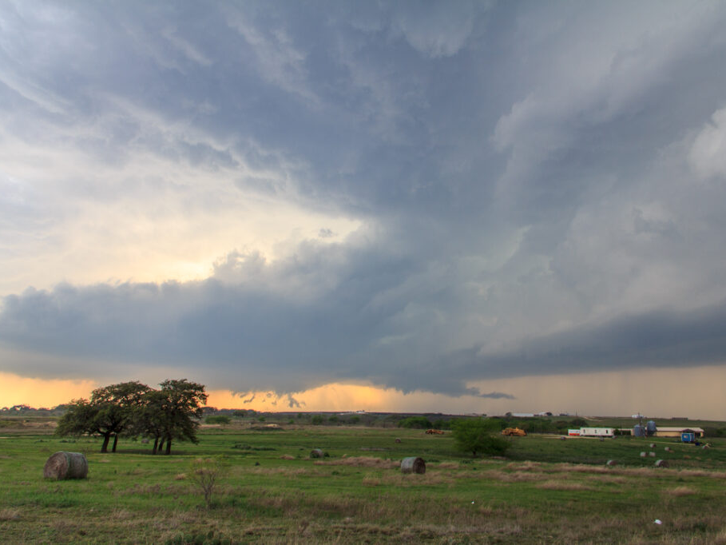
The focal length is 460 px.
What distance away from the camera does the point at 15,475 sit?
29.6 metres

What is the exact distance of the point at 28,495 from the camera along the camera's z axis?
22.3m

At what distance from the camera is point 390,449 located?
76.3m

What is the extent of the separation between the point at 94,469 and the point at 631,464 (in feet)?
204

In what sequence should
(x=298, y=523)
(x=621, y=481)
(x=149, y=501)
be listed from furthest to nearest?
(x=621, y=481) → (x=149, y=501) → (x=298, y=523)

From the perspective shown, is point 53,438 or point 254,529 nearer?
point 254,529

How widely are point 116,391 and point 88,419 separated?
4932 mm

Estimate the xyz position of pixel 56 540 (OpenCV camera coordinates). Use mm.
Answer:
(-9779, 8605, 14835)

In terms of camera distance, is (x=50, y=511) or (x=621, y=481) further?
(x=621, y=481)

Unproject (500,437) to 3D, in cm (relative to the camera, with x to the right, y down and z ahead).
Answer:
(2248, 2713, 7375)

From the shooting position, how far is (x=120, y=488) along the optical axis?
84.0 ft

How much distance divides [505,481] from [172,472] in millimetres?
25220

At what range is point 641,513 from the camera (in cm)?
2320

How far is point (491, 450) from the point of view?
70441 millimetres

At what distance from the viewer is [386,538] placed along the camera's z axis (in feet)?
54.1

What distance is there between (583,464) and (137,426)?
5486 centimetres

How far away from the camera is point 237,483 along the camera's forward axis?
29.0 metres

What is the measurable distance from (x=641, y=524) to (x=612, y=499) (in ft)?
26.2

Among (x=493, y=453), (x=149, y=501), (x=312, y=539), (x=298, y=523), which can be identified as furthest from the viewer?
(x=493, y=453)

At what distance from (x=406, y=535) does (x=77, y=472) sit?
2325cm

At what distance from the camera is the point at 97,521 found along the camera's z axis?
57.2ft

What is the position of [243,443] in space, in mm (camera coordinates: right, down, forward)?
(-20365, 29684, 78956)
